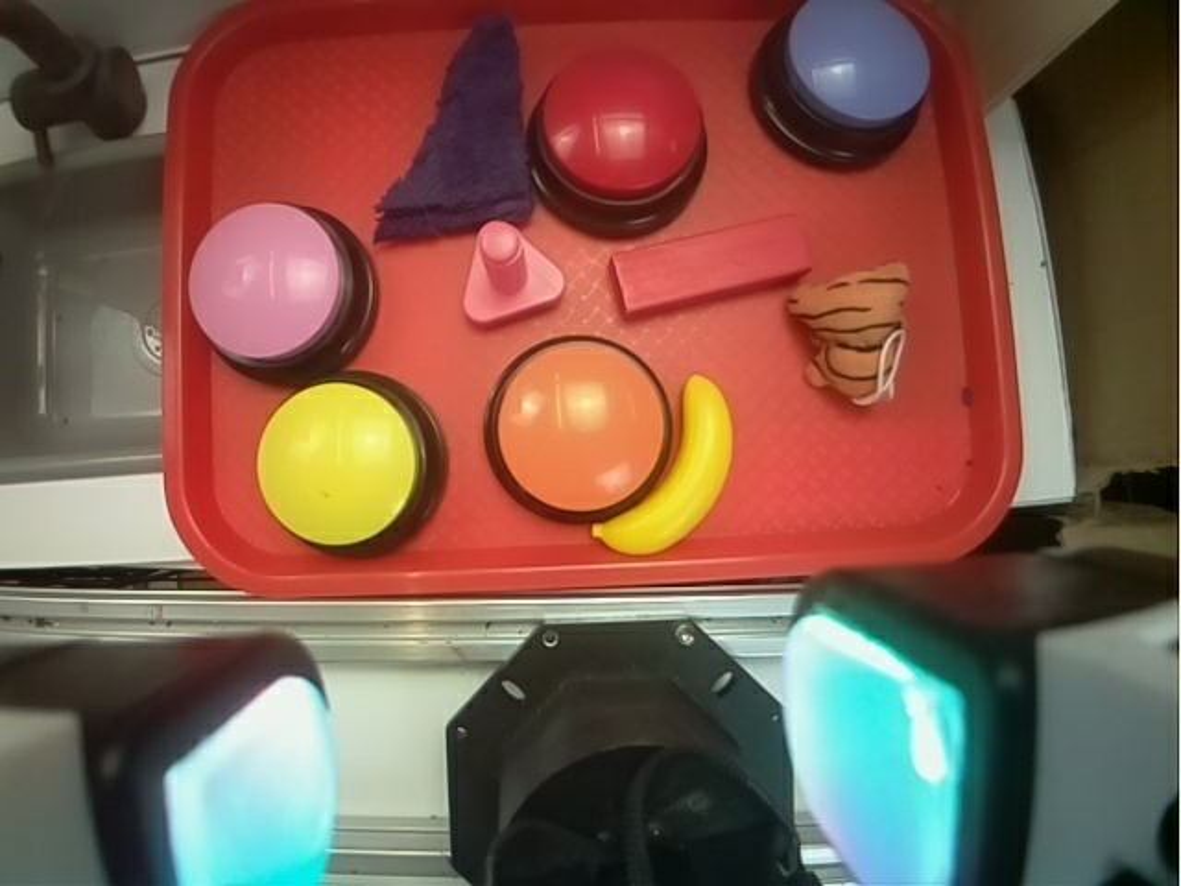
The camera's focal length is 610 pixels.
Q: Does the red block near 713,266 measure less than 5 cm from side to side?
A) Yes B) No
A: A) Yes
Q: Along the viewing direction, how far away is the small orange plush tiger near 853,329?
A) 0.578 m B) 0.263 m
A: B) 0.263 m
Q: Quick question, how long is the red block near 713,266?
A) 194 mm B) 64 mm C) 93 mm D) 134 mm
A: C) 93 mm
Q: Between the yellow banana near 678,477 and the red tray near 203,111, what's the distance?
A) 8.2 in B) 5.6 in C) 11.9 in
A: C) 11.9 in
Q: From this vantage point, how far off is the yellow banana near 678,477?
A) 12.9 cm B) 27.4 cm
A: B) 27.4 cm
